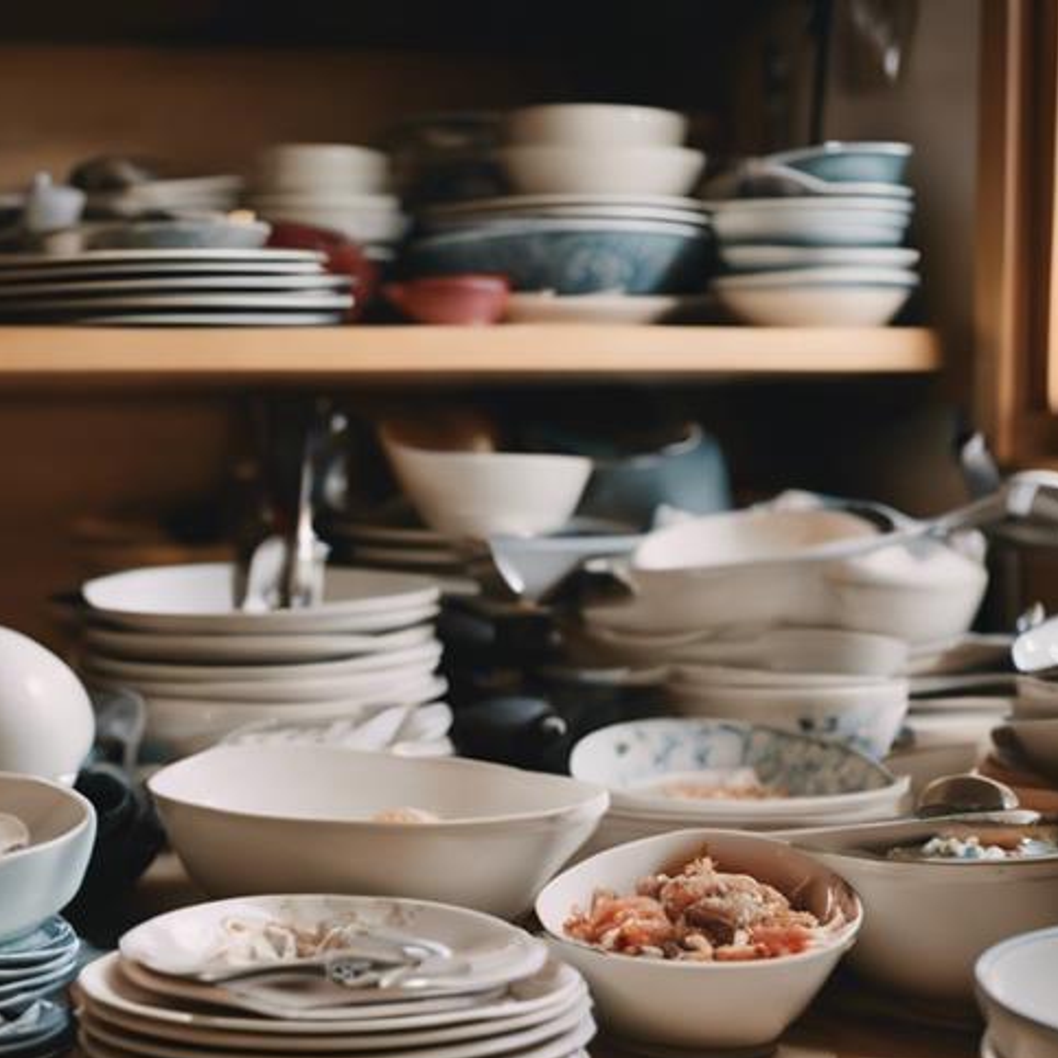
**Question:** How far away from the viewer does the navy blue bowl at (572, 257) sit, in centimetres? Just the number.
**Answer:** 173.5

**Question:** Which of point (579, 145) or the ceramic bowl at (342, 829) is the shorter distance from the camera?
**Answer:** ceramic bowl at (342, 829)

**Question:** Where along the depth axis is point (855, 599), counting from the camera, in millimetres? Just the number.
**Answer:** 1585

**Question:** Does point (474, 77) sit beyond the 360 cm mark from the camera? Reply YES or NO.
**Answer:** NO

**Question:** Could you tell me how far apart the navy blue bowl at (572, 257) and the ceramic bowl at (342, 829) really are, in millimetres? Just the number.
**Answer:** 538

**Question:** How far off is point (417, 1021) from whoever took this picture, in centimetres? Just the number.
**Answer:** 115.6

